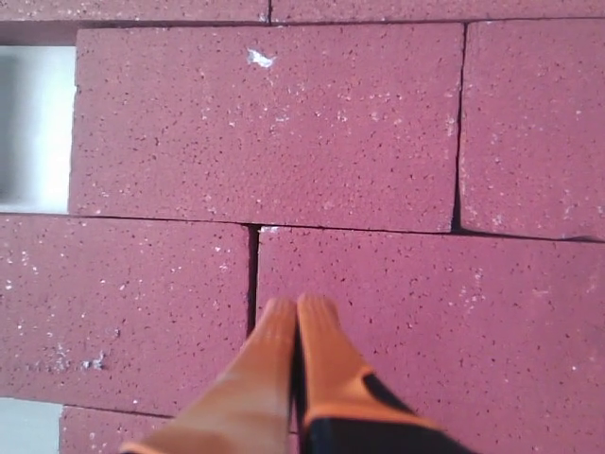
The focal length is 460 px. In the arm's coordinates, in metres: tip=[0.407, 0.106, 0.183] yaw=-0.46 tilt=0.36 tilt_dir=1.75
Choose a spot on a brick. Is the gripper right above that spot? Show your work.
Brick: pixel (532, 160)
Spot straight below the gripper: (353, 245)
Error right in the image ≈ 0.095 m
Error up in the image ≈ 0.050 m
Image right, in the arm's axes = (cos(yaw), sin(yaw)) = (cos(-0.46), sin(-0.46)) = (0.896, -0.444)
Image up, in the arm's axes = (-sin(yaw), cos(yaw)) = (0.444, 0.896)
Move = error right · image right + error up · image up = 0.095 · (0.896, -0.444) + 0.050 · (0.444, 0.896) = (0.107, 0.003) m
Target = tip + move = (0.407, 0.106) + (0.107, 0.003) = (0.514, 0.109) m
Length of the move = √(0.107² + 0.003²) = 0.107 m
Lined up (within 0.02 m)? 0.107 ≥ 0.02, so no
